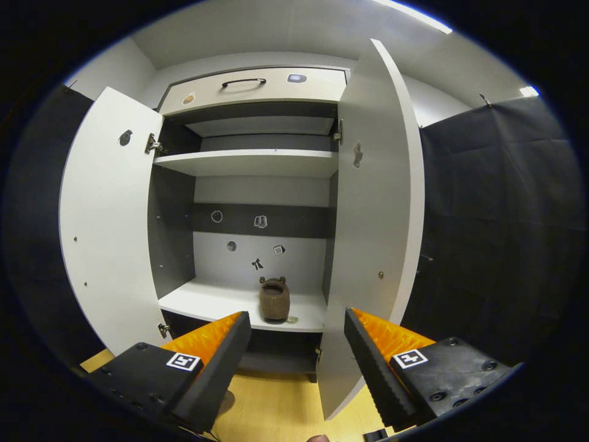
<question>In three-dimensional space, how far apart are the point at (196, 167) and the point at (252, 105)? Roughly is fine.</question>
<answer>approx. 257 mm</answer>
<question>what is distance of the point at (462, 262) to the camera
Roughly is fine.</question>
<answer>approx. 675 mm</answer>
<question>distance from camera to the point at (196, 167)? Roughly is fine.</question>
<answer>approx. 508 mm</answer>
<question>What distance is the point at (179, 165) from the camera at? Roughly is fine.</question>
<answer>approx. 465 mm</answer>
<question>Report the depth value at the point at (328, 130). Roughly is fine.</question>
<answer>approx. 579 mm</answer>
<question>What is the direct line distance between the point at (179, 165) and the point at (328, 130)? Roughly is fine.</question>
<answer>approx. 475 mm</answer>
